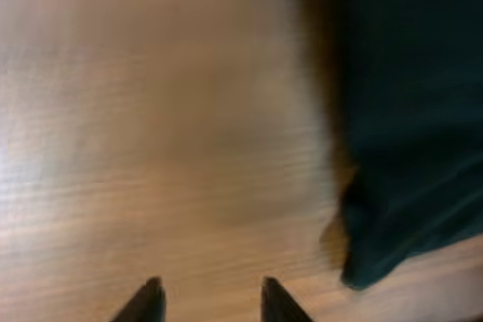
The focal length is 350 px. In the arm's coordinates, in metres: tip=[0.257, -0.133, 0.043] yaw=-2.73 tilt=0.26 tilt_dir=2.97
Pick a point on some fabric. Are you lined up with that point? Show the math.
Fabric: at (451, 103)
Going straight down, the gripper lands at: (182, 176)
Gap right in the image: about 0.118 m
Gap up in the image: about 0.021 m
Image right, in the arm's axes = (cos(yaw), sin(yaw)) = (cos(-2.73), sin(-2.73)) = (-0.916, -0.400)
Image up, in the arm's axes = (-sin(yaw), cos(yaw)) = (0.400, -0.916)
Move = gap right * image right + gap up * image up = 0.118 * (-0.916, -0.400) + 0.021 * (0.400, -0.916) = (-0.100, -0.066) m
Goal = tip + move = (0.257, -0.133) + (-0.100, -0.066) = (0.157, -0.199) m
Length of the move = sqrt((-0.100)^2 + (-0.066)^2) = 0.120 m
Lined up (within 0.02 m)? 0.120 >= 0.02, so no
